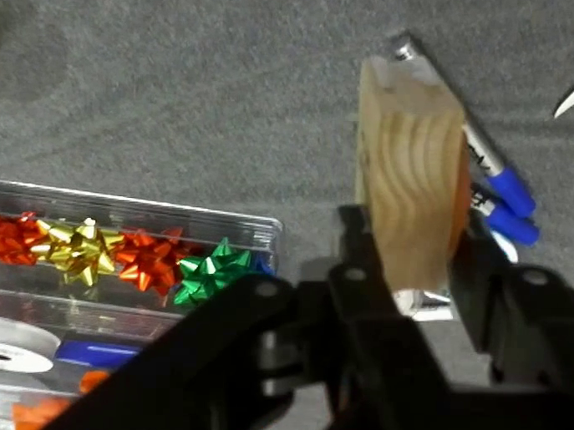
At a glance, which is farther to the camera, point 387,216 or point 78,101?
point 78,101

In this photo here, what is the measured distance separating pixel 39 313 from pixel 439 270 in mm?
462

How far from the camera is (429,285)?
16.3 cm

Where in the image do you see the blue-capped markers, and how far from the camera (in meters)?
[508, 193], 0.443 meters

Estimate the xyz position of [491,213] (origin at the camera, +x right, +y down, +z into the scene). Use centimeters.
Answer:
(15.4, -0.1, 45.7)

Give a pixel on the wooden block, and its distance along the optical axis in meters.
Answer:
(412, 172), 0.156 meters

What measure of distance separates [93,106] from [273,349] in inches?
13.84

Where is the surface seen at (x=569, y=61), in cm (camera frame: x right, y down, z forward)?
(18.0, -9.8, 38.1)

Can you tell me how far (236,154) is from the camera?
44.7 cm

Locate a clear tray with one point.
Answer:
(104, 203)

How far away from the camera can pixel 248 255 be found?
507 millimetres

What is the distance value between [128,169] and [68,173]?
4.7 cm

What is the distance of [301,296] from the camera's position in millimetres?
127

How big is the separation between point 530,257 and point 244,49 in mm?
288

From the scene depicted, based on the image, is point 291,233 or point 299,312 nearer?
point 299,312

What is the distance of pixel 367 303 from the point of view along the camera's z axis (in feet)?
0.383

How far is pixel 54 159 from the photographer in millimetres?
460

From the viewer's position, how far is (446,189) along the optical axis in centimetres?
15.6

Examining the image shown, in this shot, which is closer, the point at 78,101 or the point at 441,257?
the point at 441,257

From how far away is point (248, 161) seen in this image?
45.0 centimetres
